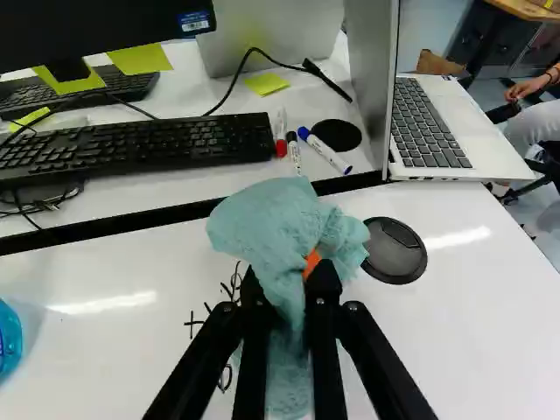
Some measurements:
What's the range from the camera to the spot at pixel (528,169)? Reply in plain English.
About 12.1 inches from the camera.
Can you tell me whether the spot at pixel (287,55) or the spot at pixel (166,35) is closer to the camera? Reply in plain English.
The spot at pixel (166,35) is closest.
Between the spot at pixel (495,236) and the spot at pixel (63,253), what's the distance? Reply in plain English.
Roughly 21.7 inches in a straight line.
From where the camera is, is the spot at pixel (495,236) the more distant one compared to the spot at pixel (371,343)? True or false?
True
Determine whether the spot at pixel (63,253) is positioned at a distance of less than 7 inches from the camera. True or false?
False
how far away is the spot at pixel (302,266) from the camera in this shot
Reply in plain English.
4.5 inches from the camera.
